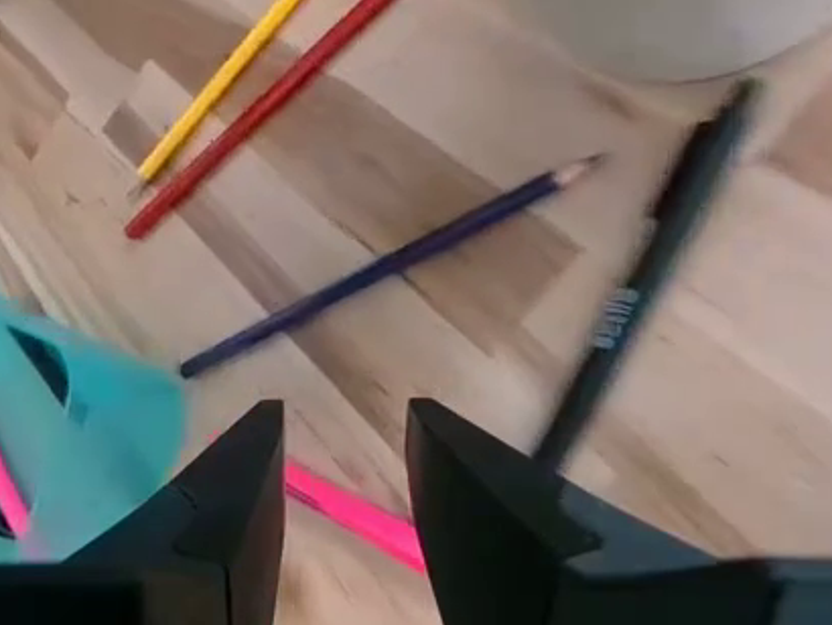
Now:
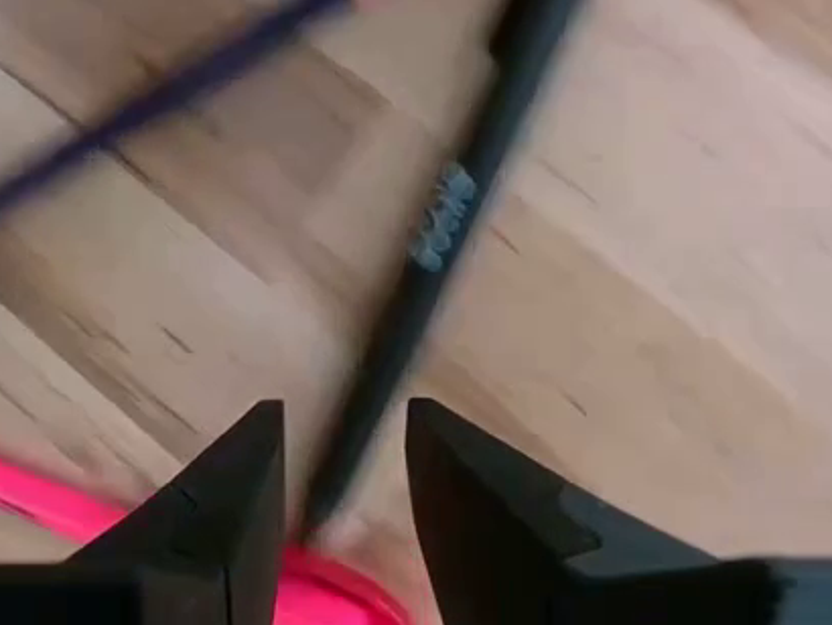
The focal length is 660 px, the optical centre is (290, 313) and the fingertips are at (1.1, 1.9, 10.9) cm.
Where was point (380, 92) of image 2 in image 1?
[577, 242]
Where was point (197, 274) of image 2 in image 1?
[448, 353]
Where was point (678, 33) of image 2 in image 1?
[790, 210]
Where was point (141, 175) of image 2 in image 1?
[416, 289]
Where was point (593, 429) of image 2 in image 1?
[733, 478]
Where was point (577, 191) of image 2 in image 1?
[717, 310]
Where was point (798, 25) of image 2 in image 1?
out of view
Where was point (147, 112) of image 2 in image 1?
[422, 251]
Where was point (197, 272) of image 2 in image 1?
[448, 352]
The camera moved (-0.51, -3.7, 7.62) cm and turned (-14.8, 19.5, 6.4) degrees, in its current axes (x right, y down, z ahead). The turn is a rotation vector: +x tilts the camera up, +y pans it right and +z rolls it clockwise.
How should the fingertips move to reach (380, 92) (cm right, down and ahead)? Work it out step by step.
Same point in image 1: (577, 242)
Lens distortion: small
With the camera's turn undone = (577, 242) rotated by (14.8, -19.5, -6.4) degrees = (327, 53)
Parallax in x = 327 - 380 = -53 px
Pixels from centre = 327 - 290 = 37 px
Depth = (focal length · move right - pixels from centre · move ahead) / parallax = (660 · (-0.51) - 37 · 7.62) / (-53) = (-336.6 - 281.94) / (-53) = -618.54 / (-53) = 11.7 cm
Right of the camera = (x - centre x) · depth / focal length = (380 - 290) · 11.7 / 660 = 1.6 cm
Down from the camera = (y - centre y) · depth / focal length = (92 - 313) · 11.7 / 660 = -3.9 cm
Offset = (right, down, depth) - fingertips = (1.6, -3.9, 11.7) - (1.1, 1.9, 10.9) = (0.5, -5.8, 0.8) cm
Between the fingers? no
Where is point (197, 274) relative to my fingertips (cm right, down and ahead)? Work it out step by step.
Same point in image 1: (448, 353)
Lens distortion: small
With the camera's turn undone = (448, 353) rotated by (14.8, -19.5, -6.4) degrees = (214, 175)
Parallax in y = 175 - 274 = -99 px
Pixels from centre = 175 - 313 = -138 px
Depth = (focal length · move down - pixels from centre · move ahead) / parallax = (660 · (-3.7) - (-138) · 7.62) / (-99) = (-2442 - (-1051.56)) / (-99) = -1390.44 / (-99) = 14.0 cm
Right of the camera = (x - centre x) · depth / focal length = (197 - 290) · 14.0 / 660 = -2.0 cm
Down from the camera = (y - centre y) · depth / focal length = (274 - 313) · 14.0 / 660 = -0.8 cm
Offset = (right, down, depth) - fingertips = (-2.0, -0.8, 14.0) - (1.1, 1.9, 10.9) = (-3.1, -2.7, 3.1) cm
Between the fingers? no
